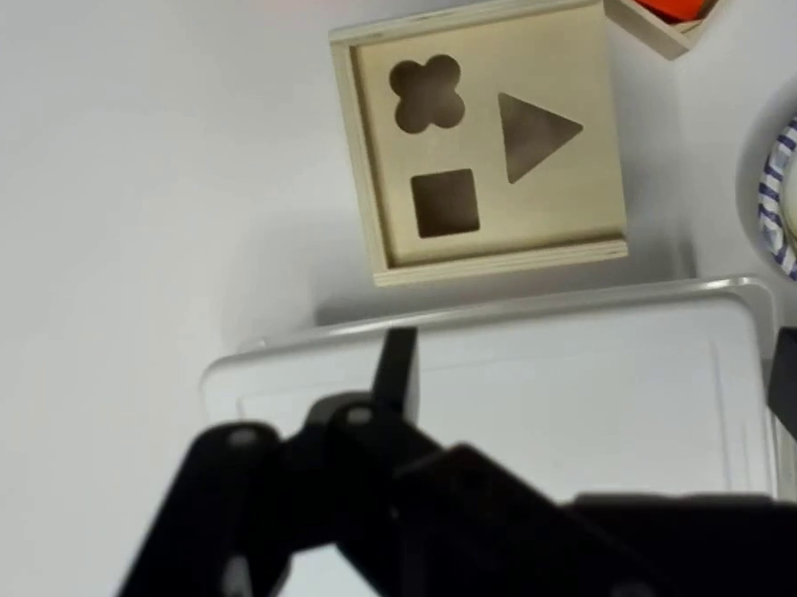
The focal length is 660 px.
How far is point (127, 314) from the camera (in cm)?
54.1
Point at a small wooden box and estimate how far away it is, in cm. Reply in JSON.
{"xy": [485, 152], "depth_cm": 35.4}
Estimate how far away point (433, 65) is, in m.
0.351
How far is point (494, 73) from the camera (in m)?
0.346
